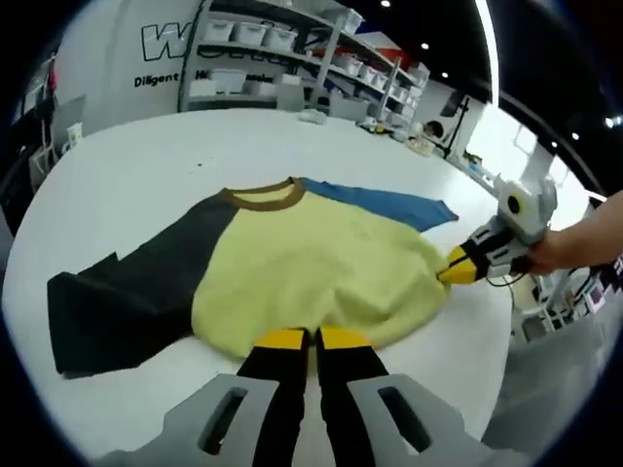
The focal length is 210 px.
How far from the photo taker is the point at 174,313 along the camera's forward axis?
13.2cm

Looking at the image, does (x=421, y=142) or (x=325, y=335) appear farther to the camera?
(x=421, y=142)

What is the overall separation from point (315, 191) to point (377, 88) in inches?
131.50

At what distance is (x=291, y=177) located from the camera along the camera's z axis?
0.355 metres

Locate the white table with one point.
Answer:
[127, 165]

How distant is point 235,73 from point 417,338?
7.851 feet

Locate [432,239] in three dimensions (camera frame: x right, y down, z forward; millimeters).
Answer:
(220, 13, 345)

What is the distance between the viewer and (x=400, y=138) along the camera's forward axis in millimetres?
1192

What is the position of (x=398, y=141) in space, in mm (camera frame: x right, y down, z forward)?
(560, -614, 1218)

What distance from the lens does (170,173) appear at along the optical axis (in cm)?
28.2

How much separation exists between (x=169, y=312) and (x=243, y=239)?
0.114 metres

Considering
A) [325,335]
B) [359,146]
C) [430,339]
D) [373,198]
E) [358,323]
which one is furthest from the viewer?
[359,146]

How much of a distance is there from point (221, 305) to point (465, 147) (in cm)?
611.3

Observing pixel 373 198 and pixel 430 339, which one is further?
pixel 373 198

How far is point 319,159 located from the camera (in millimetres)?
484

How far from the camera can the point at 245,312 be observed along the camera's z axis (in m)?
0.155

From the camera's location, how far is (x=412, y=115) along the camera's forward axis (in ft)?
13.387

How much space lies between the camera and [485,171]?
2.648 m
